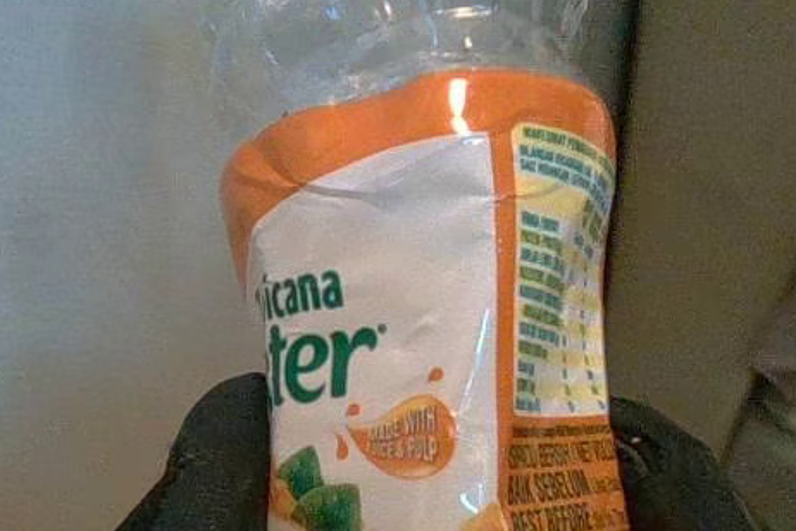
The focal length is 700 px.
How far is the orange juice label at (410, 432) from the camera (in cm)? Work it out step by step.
Real size ≈ 3.7 cm
Edge pixels: (273, 439), (607, 422)
Apparent size = √((607 - 273)² + (439 - 422)²) = 334 px
Distance = focal length × real size / apparent size = 700 × 3.7 / 334 = 7.8 cm
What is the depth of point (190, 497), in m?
0.072
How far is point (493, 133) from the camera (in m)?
0.074
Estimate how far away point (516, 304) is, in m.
0.073
